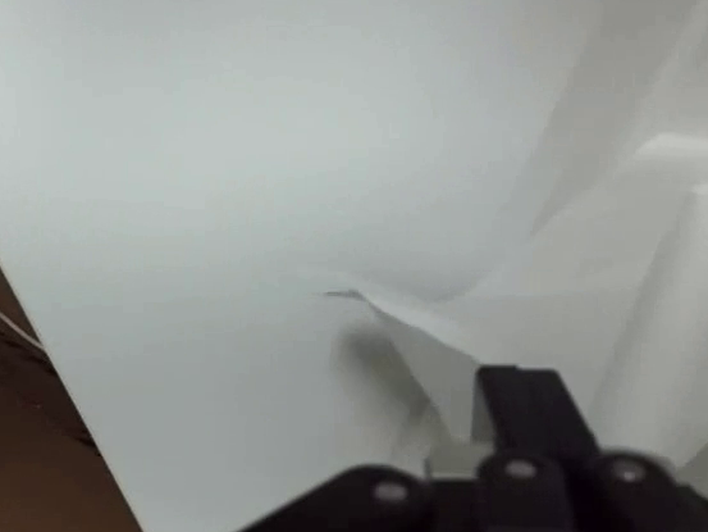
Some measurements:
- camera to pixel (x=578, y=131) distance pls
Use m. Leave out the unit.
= 0.329
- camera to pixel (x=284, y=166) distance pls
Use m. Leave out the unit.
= 0.374
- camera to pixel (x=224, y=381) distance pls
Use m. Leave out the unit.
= 0.393
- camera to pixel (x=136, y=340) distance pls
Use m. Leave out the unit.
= 0.408
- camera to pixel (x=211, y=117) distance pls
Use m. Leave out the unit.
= 0.385
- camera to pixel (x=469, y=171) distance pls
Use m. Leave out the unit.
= 0.345
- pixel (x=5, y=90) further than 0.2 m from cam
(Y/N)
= Y.
